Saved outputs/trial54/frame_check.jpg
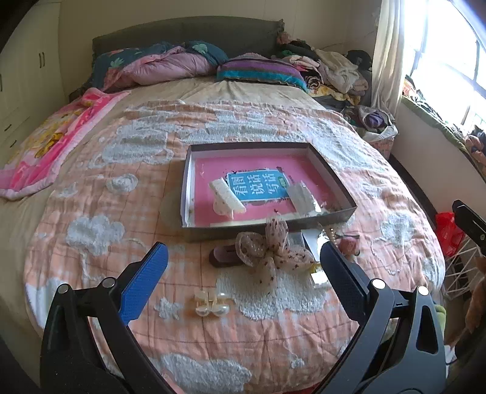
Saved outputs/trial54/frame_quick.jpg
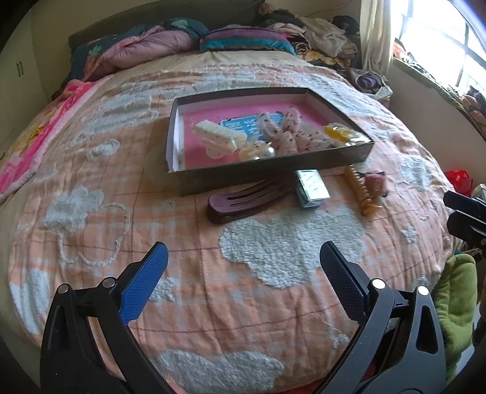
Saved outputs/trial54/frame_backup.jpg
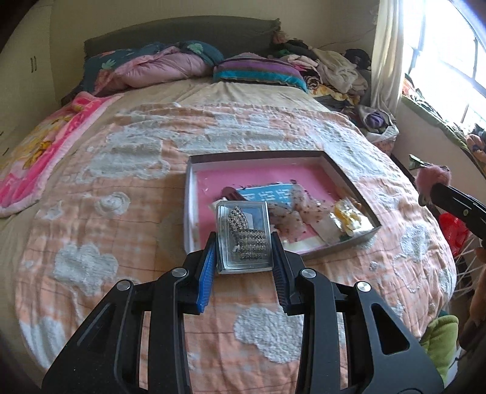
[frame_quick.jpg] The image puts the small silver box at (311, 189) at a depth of 203 millimeters.
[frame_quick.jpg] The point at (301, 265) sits 170 millimeters from the camera.
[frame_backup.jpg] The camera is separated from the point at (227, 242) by 104 millimeters.
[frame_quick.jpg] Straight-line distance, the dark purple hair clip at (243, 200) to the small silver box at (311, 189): 78 millimeters.
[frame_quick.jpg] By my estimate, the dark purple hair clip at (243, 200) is 203 millimeters from the camera.
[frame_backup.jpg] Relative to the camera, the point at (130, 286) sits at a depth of 63 millimeters.
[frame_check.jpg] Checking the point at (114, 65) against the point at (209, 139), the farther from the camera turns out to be the point at (114, 65).
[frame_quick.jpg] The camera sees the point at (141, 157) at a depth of 257 millimeters.
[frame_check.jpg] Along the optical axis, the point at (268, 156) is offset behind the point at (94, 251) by 219 millimeters.
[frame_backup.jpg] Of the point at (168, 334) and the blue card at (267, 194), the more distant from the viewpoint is the blue card at (267, 194).
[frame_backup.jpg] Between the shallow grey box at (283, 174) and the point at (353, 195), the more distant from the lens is the shallow grey box at (283, 174).
